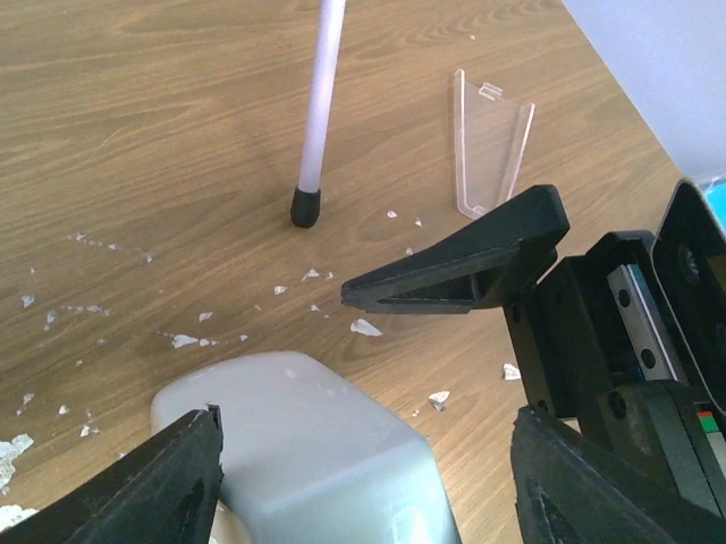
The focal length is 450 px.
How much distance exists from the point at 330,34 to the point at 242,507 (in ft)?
0.763

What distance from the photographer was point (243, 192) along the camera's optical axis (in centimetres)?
30.2

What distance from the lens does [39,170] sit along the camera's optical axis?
0.859 ft

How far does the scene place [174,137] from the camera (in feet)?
0.972

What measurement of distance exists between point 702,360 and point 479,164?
288 millimetres

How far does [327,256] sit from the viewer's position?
30.9 centimetres

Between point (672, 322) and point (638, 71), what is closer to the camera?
point (672, 322)

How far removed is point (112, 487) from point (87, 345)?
8.49 inches

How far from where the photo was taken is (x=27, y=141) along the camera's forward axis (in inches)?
10.41

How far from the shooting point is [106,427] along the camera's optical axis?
0.775ft

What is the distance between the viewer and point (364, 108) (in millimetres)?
358

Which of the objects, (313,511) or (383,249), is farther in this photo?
(383,249)

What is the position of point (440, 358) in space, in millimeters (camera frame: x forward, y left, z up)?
(316, -56, -58)

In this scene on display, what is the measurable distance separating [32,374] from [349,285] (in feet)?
0.633

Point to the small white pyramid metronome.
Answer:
[318, 453]

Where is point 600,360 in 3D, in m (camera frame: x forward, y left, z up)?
(0.143, -0.077, -0.027)

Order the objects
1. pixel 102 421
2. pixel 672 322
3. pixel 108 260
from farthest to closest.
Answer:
pixel 108 260 > pixel 102 421 > pixel 672 322

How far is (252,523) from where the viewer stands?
3.12 inches
